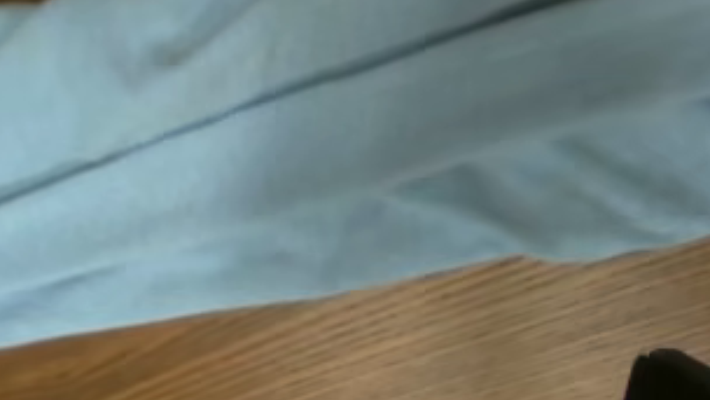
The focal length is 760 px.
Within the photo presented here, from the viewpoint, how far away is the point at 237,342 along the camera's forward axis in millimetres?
306

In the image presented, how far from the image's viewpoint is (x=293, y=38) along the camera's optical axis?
0.252 metres

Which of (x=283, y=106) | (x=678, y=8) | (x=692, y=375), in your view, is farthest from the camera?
(x=283, y=106)

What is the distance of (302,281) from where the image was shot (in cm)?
29.1

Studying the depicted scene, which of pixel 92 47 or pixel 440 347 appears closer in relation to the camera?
pixel 92 47

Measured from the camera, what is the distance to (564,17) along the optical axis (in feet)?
0.796

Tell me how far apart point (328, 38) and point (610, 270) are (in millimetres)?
127

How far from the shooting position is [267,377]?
1.023 ft

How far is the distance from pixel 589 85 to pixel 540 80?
0.015m

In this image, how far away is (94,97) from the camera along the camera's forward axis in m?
0.266

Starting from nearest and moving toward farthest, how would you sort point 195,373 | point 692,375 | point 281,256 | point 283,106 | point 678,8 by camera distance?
point 692,375 < point 678,8 < point 283,106 < point 281,256 < point 195,373

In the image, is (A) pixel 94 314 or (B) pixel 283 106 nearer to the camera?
(B) pixel 283 106

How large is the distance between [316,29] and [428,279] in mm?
101

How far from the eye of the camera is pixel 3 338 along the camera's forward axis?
0.314 meters

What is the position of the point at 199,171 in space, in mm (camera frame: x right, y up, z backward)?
(-58, 10, -276)

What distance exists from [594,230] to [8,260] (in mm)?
224

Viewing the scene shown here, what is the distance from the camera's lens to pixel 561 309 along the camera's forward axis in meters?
0.287

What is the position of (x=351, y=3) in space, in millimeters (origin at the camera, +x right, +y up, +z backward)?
(-1, 65, -245)

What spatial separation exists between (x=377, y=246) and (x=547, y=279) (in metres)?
0.061

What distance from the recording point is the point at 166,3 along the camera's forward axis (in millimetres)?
250

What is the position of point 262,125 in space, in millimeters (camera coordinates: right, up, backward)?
(-33, 27, -266)

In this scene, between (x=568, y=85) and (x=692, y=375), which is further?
(x=568, y=85)

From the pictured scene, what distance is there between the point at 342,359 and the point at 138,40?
0.144 meters
